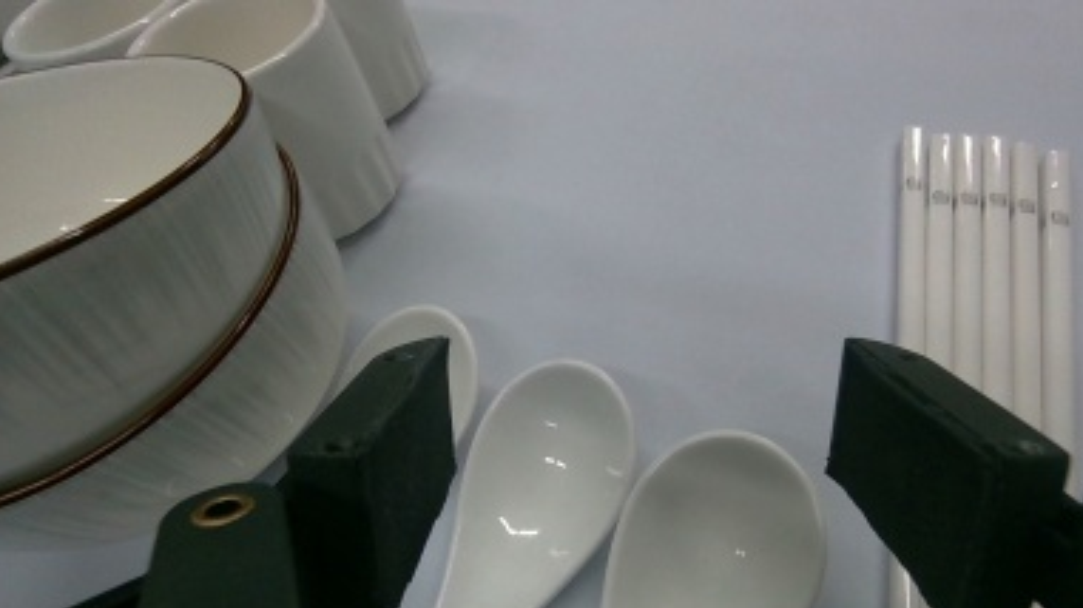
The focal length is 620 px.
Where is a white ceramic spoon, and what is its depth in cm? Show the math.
Pixel: (717, 546)
Opposite edges: (612, 549), (821, 577)
Span in pixels = sqrt((821 - 612)**2 + (577 - 549)**2) = 211 px
Actual span ~ 4.4 cm
Distance = focal length * actual span / span in pixels = 620 * 4.4 / 211 = 12.9 cm
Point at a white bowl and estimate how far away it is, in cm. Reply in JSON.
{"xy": [126, 311], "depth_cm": 10.3}
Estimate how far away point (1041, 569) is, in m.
0.068
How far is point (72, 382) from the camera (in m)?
0.102
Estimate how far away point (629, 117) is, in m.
0.244
